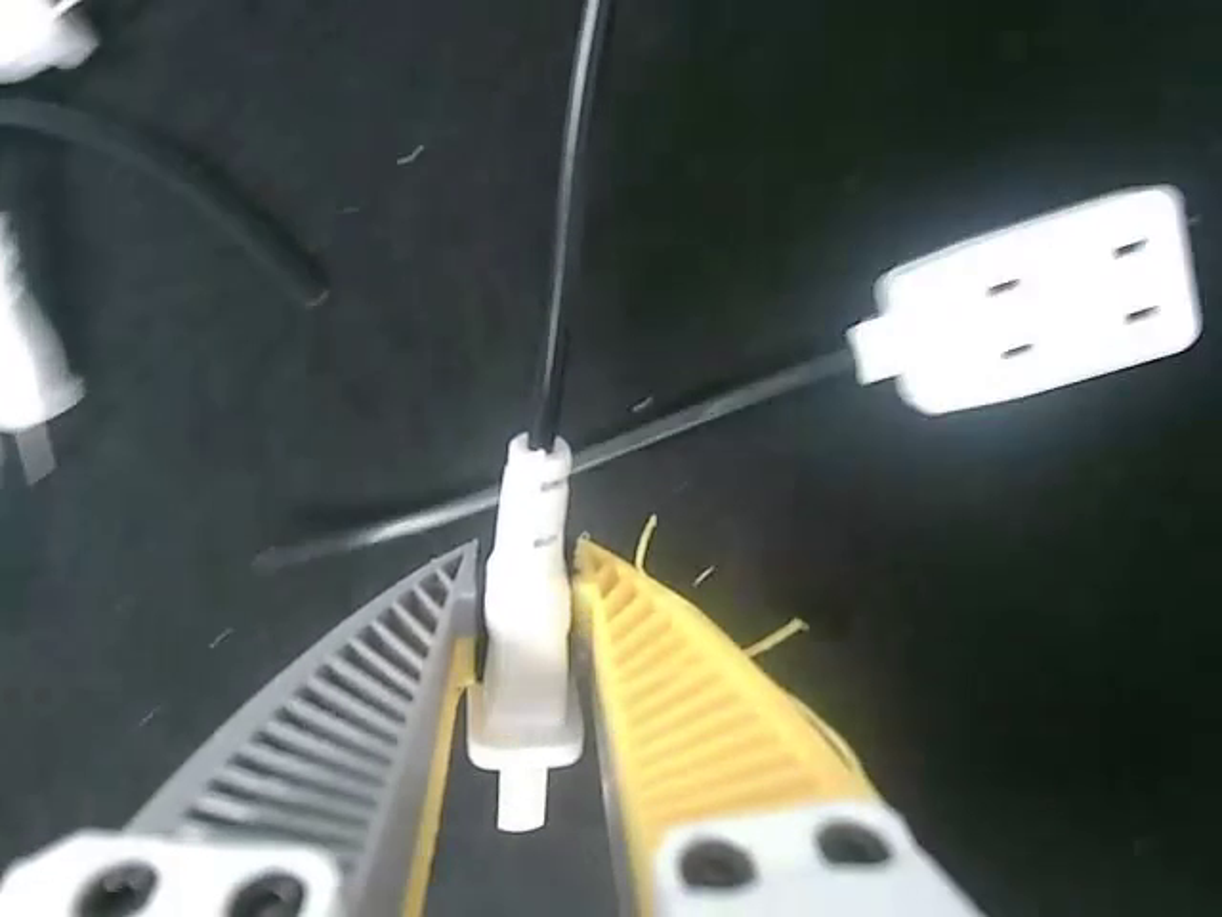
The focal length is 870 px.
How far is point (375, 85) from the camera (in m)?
0.180
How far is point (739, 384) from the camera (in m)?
0.185
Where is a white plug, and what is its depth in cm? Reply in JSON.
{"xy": [1075, 295], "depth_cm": 16.1}
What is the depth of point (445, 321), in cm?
18.7
